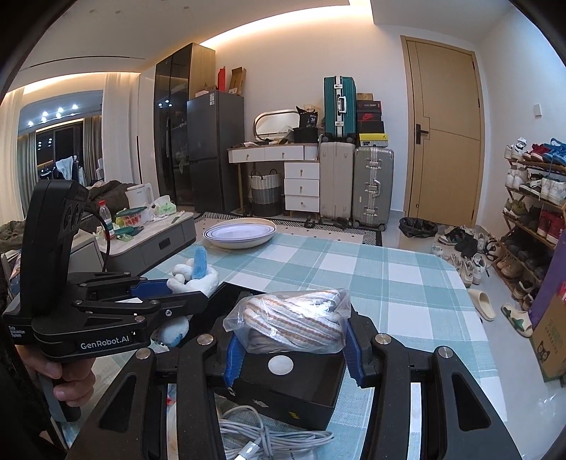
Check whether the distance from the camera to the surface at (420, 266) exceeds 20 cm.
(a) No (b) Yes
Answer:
(b)
